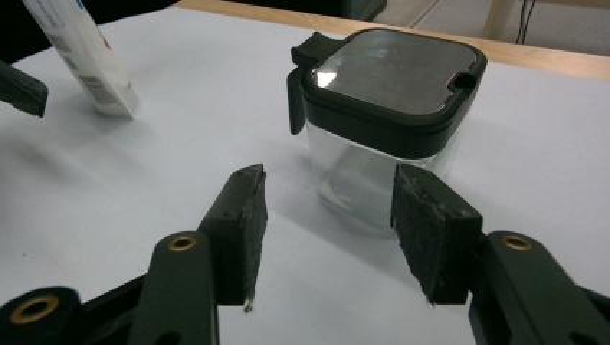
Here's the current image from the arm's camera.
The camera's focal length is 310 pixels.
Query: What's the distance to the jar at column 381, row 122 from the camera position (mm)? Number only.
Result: 129
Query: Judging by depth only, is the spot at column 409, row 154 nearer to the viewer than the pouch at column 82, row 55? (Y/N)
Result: Y.
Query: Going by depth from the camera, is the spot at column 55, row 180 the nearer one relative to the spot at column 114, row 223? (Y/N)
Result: N.
